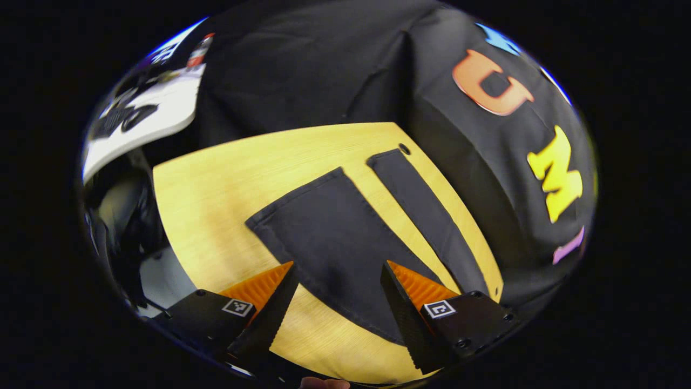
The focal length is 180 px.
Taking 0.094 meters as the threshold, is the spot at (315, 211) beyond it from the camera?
yes

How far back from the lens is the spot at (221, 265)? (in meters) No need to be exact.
0.13 meters

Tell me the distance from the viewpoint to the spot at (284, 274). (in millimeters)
116 millimeters

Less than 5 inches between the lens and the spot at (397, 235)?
no

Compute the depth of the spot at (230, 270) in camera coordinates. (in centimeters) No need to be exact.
13 centimeters

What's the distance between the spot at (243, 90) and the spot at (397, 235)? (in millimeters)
806 millimeters

